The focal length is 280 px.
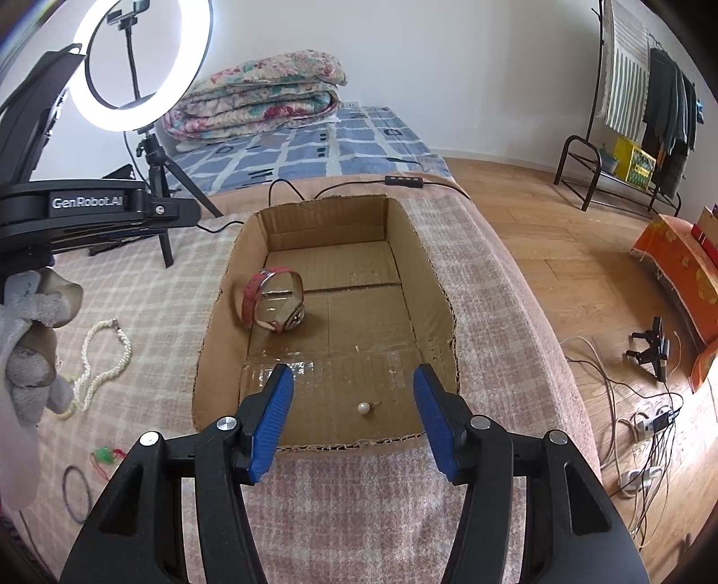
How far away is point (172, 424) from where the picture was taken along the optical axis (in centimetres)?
18.9

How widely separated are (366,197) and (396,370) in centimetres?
19.6

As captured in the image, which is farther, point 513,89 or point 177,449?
point 513,89

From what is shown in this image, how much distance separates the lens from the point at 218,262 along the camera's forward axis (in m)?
0.34

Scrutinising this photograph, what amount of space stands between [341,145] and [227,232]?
473 millimetres

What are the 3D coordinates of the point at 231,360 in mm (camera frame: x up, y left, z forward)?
(-50, 99, 206)

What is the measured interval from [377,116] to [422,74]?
49.4 centimetres

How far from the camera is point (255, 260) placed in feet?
0.95

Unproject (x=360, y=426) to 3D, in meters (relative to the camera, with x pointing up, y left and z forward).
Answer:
(-0.093, -0.005, 0.187)

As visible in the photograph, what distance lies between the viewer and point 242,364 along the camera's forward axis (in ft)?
0.73

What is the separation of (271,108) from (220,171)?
437mm

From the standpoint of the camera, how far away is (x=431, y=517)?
14.3 cm

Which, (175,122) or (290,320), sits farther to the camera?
(175,122)

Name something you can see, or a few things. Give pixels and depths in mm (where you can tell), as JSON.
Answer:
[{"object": "black hair tie", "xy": [76, 494]}, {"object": "pearl earring", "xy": [365, 408], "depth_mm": 192}, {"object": "red-strapped watch", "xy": [274, 300], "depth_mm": 278}, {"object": "open cardboard box", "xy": [438, 288], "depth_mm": 203}, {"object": "green-red trinket", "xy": [106, 455]}]

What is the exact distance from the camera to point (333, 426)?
0.19 metres

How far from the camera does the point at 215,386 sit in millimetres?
172

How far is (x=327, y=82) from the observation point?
770mm

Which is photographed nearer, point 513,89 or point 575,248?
point 575,248
